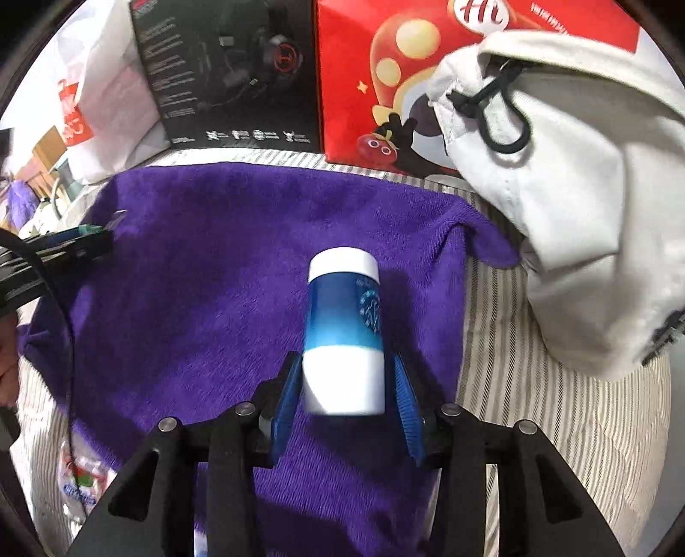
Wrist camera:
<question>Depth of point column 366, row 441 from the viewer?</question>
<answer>113 millimetres</answer>
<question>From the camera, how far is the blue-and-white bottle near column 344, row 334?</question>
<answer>104 millimetres</answer>
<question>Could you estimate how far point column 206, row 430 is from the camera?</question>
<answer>66 millimetres</answer>
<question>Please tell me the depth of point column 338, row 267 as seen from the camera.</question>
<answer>119 millimetres</answer>
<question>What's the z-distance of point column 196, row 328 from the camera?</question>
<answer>140 millimetres</answer>
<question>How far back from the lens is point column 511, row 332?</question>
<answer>145 millimetres</answer>
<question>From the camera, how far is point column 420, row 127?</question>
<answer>154 millimetres</answer>
